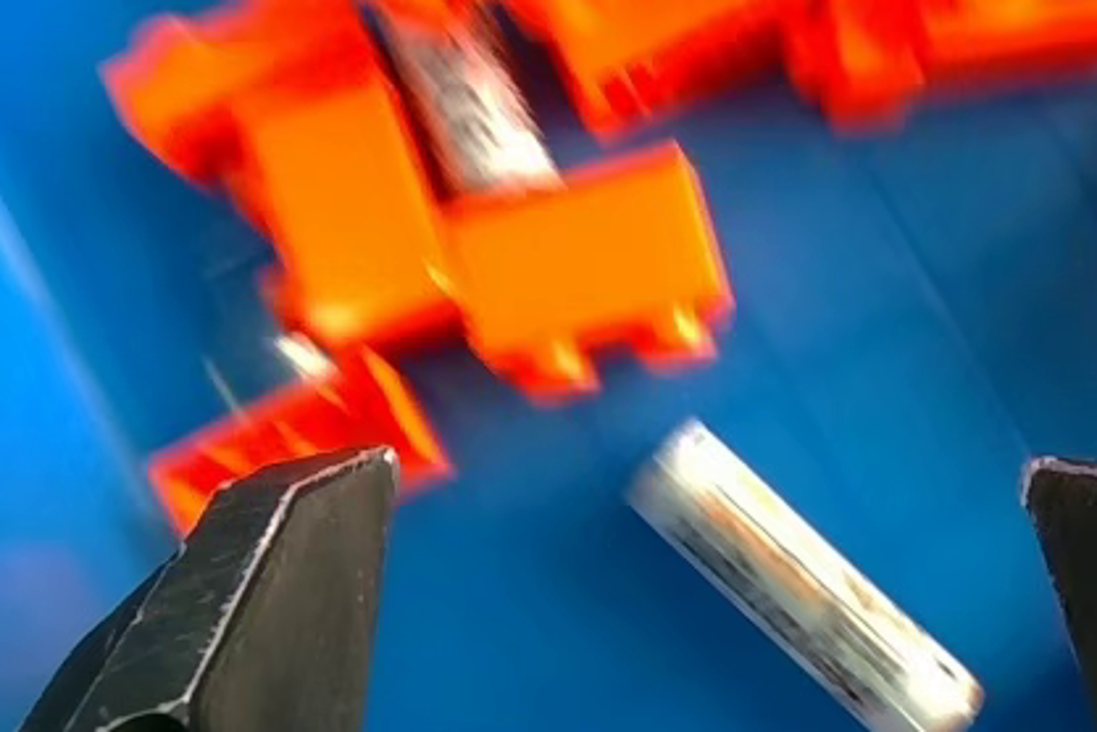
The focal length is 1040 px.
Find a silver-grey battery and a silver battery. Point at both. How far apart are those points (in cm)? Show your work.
Silver-grey battery: at (853, 641), depth ≈ 12.0 cm
Silver battery: at (451, 67), depth ≈ 12.3 cm
Gap across the image ≈ 8.3 cm
Depth gap = 12.3 − 12.0 = 0.3 cm
Straight-line distance = √(gap across the image² + depth gap²) = √(8.3² + 0.3²) = 8.3 cm
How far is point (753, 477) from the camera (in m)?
0.12
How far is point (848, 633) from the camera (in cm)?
12.0
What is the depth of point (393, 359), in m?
0.13
